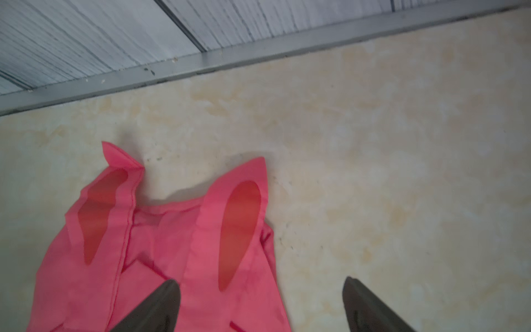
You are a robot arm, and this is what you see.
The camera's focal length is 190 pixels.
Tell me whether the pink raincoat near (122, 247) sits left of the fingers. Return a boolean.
True

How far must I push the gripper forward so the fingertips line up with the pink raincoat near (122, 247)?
I'd say 7.2 cm.

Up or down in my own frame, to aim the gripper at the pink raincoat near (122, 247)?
Go down.

